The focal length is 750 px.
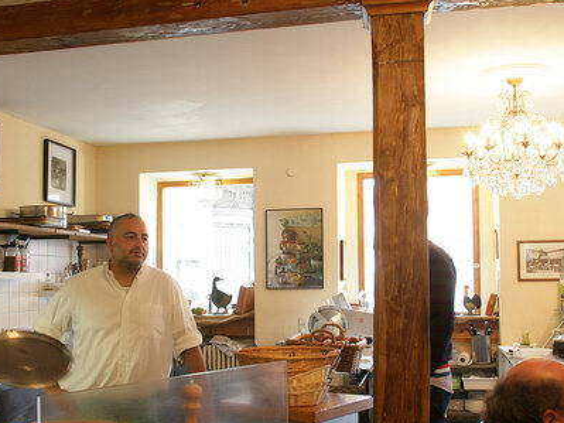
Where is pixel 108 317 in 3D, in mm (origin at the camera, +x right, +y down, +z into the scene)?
(-811, 494, 3381)

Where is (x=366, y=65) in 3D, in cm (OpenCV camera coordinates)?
(53, -94, 503)

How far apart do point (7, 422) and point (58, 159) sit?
3.78m

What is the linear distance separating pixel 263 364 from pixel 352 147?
5004 mm

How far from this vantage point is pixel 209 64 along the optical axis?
16.0 ft

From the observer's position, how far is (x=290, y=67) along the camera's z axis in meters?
5.01

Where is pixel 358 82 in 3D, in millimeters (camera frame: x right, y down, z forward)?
(521, -902, 5464)

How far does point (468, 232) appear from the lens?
755 cm

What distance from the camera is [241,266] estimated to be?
316 inches

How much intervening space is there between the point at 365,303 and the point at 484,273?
1166 millimetres

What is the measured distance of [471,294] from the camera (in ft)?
24.4

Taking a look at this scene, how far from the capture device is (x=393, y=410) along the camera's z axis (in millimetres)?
3183

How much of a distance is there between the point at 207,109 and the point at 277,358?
3792 millimetres

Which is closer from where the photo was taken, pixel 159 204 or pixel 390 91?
pixel 390 91

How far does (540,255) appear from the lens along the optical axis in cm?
689

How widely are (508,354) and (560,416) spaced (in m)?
4.51

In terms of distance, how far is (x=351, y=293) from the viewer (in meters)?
7.42

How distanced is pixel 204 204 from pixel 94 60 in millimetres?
3583

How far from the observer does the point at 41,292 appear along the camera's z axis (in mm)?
6083
